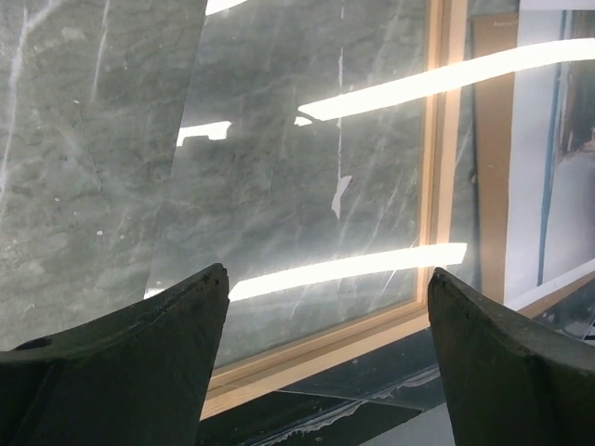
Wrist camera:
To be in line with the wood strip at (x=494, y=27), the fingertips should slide 11.9 centimeters right.
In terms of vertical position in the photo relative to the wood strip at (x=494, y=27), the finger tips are further down.
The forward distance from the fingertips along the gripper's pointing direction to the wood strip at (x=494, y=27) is 23.2 centimeters.
